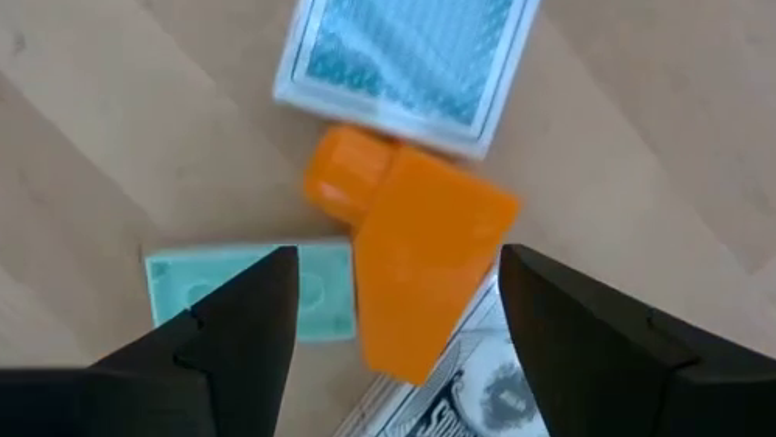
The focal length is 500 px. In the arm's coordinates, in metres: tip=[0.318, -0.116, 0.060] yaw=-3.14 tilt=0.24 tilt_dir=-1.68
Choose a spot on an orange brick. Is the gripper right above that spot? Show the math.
Orange brick: at (417, 254)
Spot straight below the gripper: (383, 231)
Offset right in the picture: about 0.010 m
Offset up in the picture: about -0.007 m
Picture right, in the arm's axes = (cos(yaw), sin(yaw)) = (cos(-3.14), sin(-3.14)) = (-1.000, -0.002)
Picture up, in the arm's axes = (-sin(yaw), cos(yaw)) = (0.002, -1.000)
Move = offset right * picture right + offset up * picture up = 0.010 * (-1.000, -0.002) + (-0.007) * (0.002, -1.000) = (-0.010, 0.007) m
New position = tip + move = (0.318, -0.116) + (-0.010, 0.007) = (0.308, -0.109) m
Distance to move = sqrt((-0.010)^2 + 0.007^2) = 0.012 m
Lined up (within 0.02 m)? 0.012 < 0.02, so yes
